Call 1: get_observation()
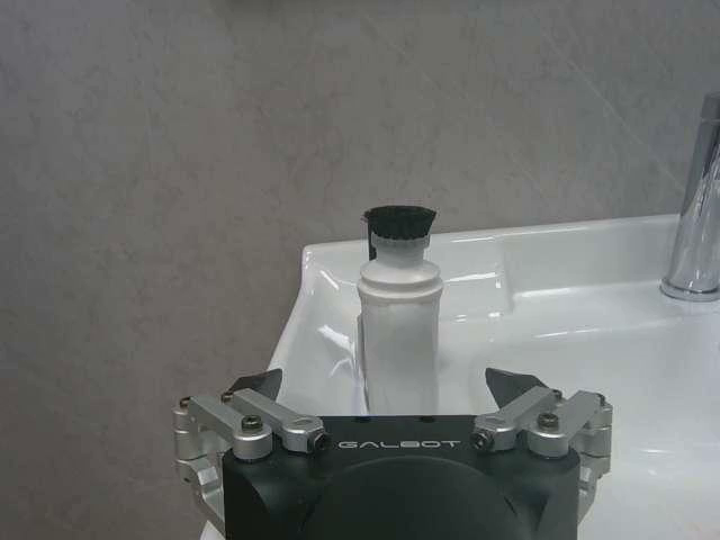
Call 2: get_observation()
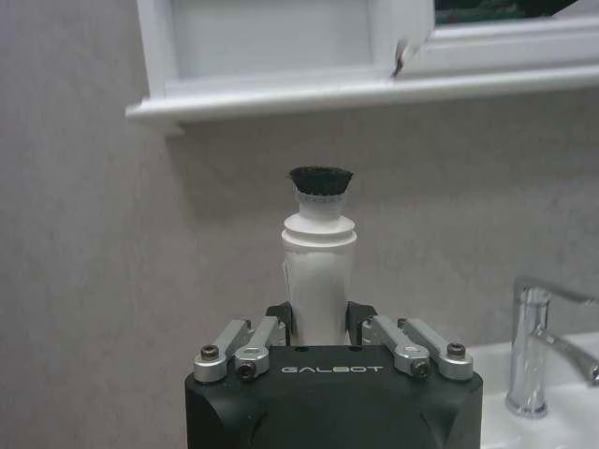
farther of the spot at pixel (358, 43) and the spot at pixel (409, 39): The spot at pixel (358, 43)
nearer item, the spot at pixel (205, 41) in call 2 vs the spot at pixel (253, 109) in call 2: The spot at pixel (253, 109) in call 2
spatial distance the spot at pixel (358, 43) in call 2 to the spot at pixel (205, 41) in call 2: 211 mm
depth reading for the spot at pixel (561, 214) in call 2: 558 mm
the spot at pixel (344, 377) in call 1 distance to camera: 374 mm
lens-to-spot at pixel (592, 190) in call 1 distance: 480 mm
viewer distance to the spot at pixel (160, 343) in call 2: 540 mm
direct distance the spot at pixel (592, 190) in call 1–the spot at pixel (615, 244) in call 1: 63 mm
